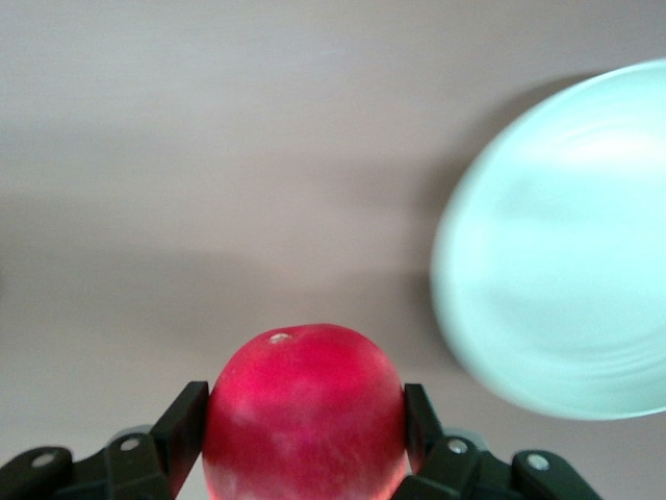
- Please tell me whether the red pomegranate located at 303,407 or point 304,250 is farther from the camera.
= point 304,250
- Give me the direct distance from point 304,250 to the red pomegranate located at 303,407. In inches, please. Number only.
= 6.2
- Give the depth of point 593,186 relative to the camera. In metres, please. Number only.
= 0.245
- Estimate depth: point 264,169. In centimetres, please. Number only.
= 26.1
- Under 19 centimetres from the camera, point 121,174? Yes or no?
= no
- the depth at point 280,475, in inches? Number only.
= 4.7
